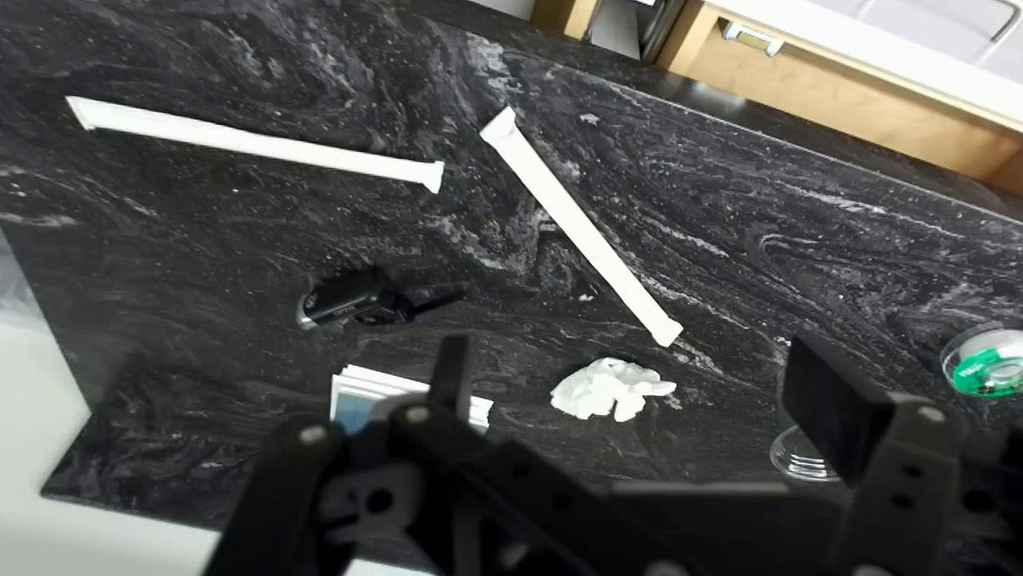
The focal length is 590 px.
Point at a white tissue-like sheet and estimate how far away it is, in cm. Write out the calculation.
Location: (612, 381)
Endpoints: (557, 385), (670, 393)
Apparent size = √((670 - 557)² + (393 - 385)²) = 113 px
Physical size ≈ 10.3 cm
Depth = focal length × physical size / apparent size = 590 × 10.3 / 113 = 53.8 cm
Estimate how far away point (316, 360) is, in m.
0.58
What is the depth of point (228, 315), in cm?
53.8
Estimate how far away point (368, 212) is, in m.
0.43
